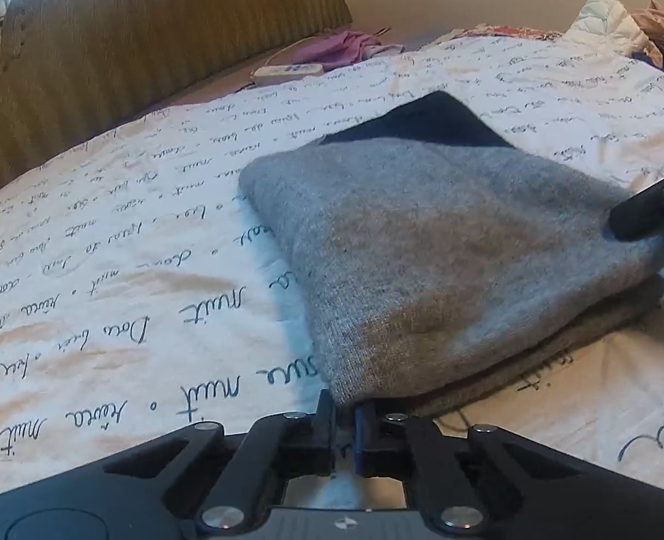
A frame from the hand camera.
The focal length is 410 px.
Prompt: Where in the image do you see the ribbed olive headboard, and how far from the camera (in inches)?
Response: [131, 46], 35.3 inches

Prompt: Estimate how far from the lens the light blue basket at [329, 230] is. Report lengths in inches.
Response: can't see any light blue basket

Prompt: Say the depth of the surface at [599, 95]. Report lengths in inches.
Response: 18.9

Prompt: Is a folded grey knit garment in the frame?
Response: yes

